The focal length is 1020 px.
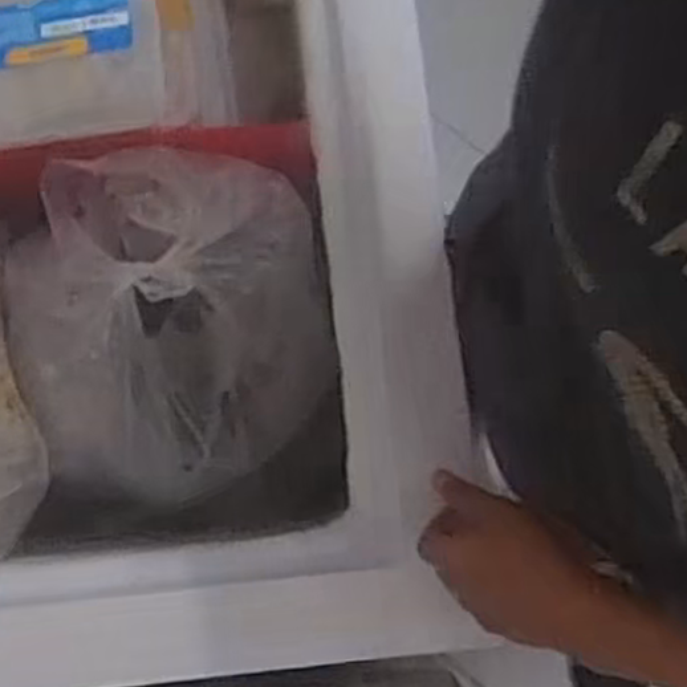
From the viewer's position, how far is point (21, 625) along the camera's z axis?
26.17 inches

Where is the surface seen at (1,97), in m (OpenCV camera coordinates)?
(-0.269, -0.194, 0.782)

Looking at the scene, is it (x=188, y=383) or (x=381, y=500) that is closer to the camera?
(x=381, y=500)

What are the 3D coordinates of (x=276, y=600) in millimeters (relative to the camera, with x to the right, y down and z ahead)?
(-44, 165, 675)

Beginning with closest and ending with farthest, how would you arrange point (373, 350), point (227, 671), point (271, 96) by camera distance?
point (227, 671)
point (373, 350)
point (271, 96)

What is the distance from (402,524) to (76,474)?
0.270 meters

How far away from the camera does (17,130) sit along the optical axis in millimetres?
796

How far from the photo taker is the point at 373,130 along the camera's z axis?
2.461 ft

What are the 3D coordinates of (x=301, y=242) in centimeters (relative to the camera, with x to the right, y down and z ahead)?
(-3.2, -7.8, 78.2)

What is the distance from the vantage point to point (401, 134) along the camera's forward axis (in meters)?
0.752

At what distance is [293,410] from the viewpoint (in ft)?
2.652

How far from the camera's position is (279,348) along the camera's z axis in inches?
30.81

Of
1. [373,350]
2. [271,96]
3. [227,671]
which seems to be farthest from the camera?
[271,96]

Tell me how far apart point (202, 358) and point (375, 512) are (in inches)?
6.99

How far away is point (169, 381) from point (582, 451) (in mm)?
329

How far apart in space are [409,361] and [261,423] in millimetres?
135

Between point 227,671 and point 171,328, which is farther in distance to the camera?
point 171,328

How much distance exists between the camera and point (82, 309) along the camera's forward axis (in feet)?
2.448

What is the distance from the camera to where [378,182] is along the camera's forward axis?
75.5 centimetres

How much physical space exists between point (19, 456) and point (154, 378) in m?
0.115

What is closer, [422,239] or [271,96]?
[422,239]

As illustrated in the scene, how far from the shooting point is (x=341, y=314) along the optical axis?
750 mm
